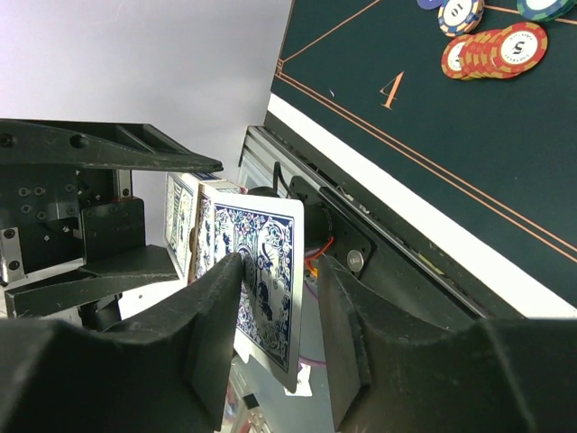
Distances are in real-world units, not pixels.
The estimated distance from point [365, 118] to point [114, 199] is thirty-three centimetres.
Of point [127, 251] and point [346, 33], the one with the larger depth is point [346, 33].
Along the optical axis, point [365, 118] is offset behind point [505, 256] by thirteen centimetres.
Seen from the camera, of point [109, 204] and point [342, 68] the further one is point [342, 68].
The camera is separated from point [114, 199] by twenty-six centimetres.
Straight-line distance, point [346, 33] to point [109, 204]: forty centimetres.
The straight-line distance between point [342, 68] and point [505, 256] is thirty-two centimetres.
